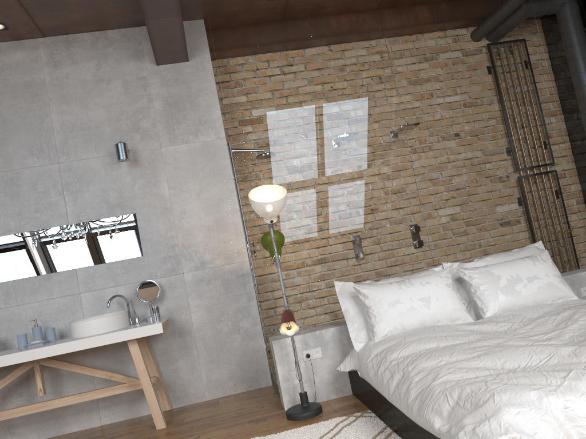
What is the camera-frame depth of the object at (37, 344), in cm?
390.2
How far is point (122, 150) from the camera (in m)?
4.286
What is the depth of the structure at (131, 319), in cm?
418.5
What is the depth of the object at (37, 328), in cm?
403.9
